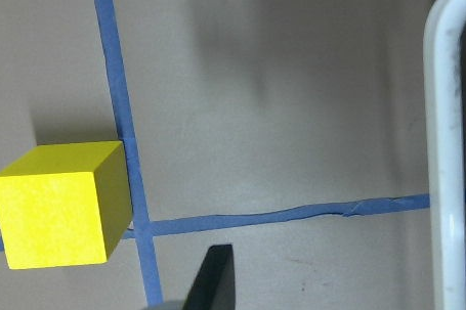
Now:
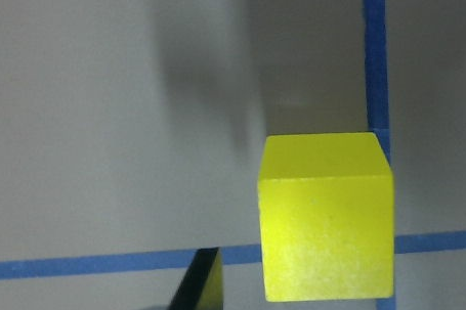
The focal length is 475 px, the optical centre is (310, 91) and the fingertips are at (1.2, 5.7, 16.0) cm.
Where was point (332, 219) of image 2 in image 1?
[52, 205]
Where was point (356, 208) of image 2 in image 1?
[69, 196]
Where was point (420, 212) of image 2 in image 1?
[167, 202]
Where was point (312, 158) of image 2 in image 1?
[50, 161]
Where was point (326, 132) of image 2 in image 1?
[83, 142]
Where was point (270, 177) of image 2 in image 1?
[3, 175]
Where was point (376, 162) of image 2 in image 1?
[94, 161]
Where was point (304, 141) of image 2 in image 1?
[59, 149]
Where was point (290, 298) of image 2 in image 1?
[29, 266]
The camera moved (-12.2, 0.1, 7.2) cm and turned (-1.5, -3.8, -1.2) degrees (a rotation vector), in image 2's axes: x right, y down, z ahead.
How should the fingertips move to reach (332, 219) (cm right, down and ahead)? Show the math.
In image 1: (52, 205)
Lens distortion: small
Corrected for the turn = (52, 205) rotated by (1.5, 3.8, 1.2) degrees = (91, 184)
Shift in x = 91 - 332 = -241 px
Pixels from centre = 91 - 310 = -219 px
Depth = (focal length · move right - pixels from centre · move ahead) / shift = (475 · (-12.2) - (-219) · 7.2) / (-241) = (-5795 - (-1576.8)) / (-241) = -4218.2 / (-241) = 17.5 cm
Right of the camera = (x - centre x) · depth / focal length = (332 - 310) · 17.5 / 475 = 0.8 cm
Down from the camera = (y - centre y) · depth / focal length = (219 - 91) · 17.5 / 475 = 4.7 cm
Offset = (right, down, depth) - fingertips = (0.8, 4.7, 17.5) - (1.2, 5.7, 16.0) = (-0.4, -1.0, 1.5) cm
If I closed now, would that point be between the fingertips? no
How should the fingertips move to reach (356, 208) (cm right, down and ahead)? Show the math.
In image 1: (69, 196)
Lens distortion: small
Corrected for the turn = (69, 196) rotated by (1.5, 3.8, 1.2) degrees = (107, 175)
Shift in x = 107 - 356 = -249 px
Pixels from centre = 107 - 310 = -203 px
Depth = (focal length · move right - pixels from centre · move ahead) / shift = (475 · (-12.2) - (-203) · 7.2) / (-249) = (-5795 - (-1461.6)) / (-249) = -4333.4 / (-249) = 17.4 cm
Right of the camera = (x - centre x) · depth / focal length = (356 - 310) · 17.4 / 475 = 1.7 cm
Down from the camera = (y - centre y) · depth / focal length = (208 - 91) · 17.4 / 475 = 4.3 cm
Offset = (right, down, depth) - fingertips = (1.7, 4.3, 17.4) - (1.2, 5.7, 16.0) = (0.5, -1.4, 1.4) cm
If I closed now, would that point be between the fingertips? no
